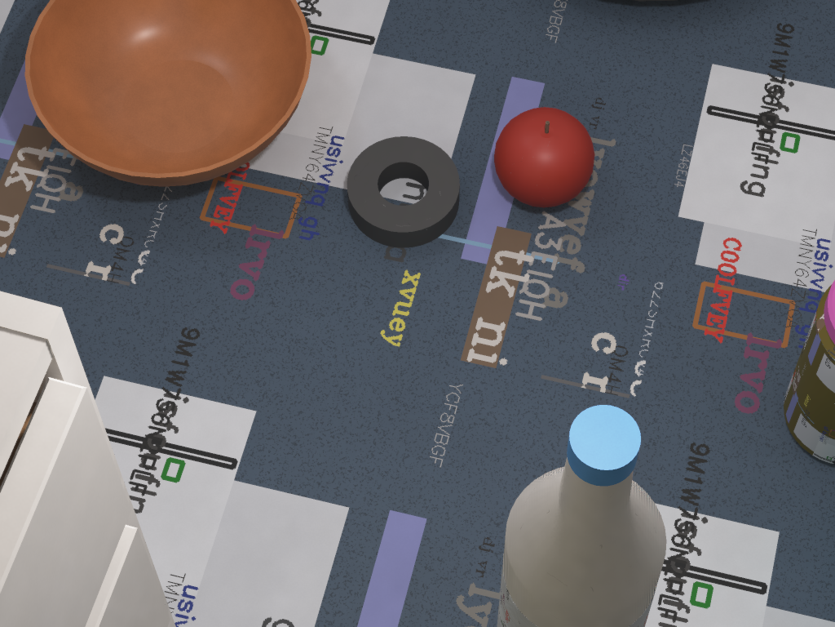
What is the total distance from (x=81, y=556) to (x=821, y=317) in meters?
0.55

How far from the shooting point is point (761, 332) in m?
1.17

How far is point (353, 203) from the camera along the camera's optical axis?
1192 millimetres

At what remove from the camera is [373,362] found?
1.16 metres

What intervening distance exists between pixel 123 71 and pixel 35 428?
0.74 metres

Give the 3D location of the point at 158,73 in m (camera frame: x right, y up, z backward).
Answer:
(-0.169, 0.156, -1.257)

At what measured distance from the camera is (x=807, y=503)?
1.12 m

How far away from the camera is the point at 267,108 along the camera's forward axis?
1.23 metres

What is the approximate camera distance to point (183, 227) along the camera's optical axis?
1207 millimetres

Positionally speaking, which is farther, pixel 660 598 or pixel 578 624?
pixel 660 598

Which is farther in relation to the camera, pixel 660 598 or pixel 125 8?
pixel 125 8

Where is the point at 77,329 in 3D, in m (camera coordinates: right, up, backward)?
(-0.207, -0.010, -1.174)

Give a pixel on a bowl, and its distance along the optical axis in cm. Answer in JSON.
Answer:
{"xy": [167, 82], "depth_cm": 125.4}

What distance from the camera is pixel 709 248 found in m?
1.20

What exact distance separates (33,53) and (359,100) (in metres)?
0.21

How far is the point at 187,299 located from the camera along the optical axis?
46.57 inches

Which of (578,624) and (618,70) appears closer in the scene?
(578,624)

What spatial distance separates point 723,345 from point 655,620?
18.1cm
